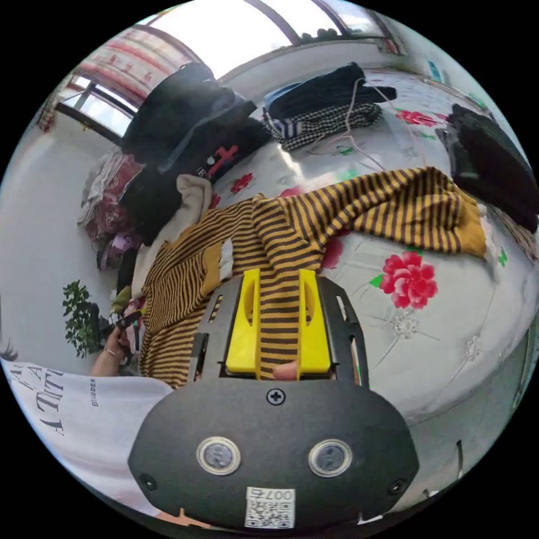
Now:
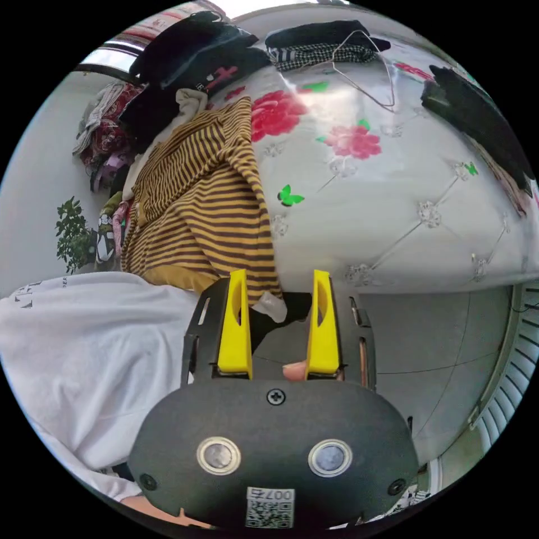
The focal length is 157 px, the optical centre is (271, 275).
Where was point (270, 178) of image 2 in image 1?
hidden
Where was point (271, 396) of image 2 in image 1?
on the gripper
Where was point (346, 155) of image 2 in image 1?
[406, 307]
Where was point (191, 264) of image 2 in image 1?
hidden
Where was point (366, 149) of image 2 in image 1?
[424, 291]
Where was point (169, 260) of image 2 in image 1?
hidden
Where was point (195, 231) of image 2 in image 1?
hidden
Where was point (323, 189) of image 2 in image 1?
[386, 356]
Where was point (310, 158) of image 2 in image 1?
[369, 313]
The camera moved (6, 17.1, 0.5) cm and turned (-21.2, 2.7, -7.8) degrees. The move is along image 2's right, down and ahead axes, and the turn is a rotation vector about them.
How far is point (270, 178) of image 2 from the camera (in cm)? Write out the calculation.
In image 1: hidden, so can't triangulate
Depth by eye ≈ 22.0 cm
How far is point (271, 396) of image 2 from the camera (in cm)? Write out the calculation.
In image 1: it moves with the camera, so can't triangulate
Depth by eye ≈ 4.6 cm
